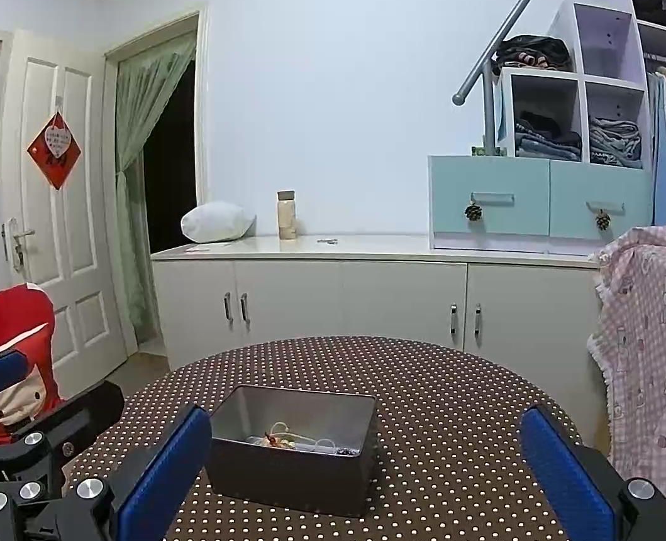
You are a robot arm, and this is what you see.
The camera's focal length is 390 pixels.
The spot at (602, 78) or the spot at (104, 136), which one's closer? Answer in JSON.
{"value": "spot at (602, 78)"}

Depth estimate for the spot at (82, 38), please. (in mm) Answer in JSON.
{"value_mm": 1722}

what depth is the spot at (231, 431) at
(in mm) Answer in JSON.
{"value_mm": 347}

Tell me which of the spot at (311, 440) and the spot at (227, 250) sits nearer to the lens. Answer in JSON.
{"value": "spot at (311, 440)"}

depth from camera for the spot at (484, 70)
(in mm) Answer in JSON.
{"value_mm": 1047}

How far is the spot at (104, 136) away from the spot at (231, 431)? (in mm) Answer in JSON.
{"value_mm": 2346}

